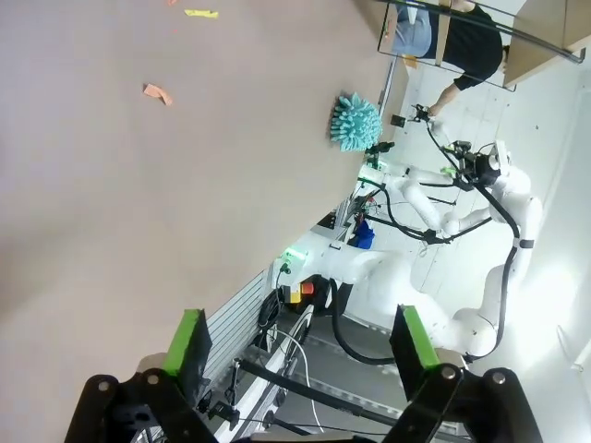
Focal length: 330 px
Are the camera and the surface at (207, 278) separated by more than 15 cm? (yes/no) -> yes
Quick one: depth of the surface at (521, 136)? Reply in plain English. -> 234.9 cm, roughly.
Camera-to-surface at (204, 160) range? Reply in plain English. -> Estimated at 27.6 cm.
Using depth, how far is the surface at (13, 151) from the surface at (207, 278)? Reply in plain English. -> 25.4 cm
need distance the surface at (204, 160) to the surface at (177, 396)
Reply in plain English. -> approx 22.4 cm
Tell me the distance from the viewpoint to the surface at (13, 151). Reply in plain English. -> Estimated at 11.8 cm.
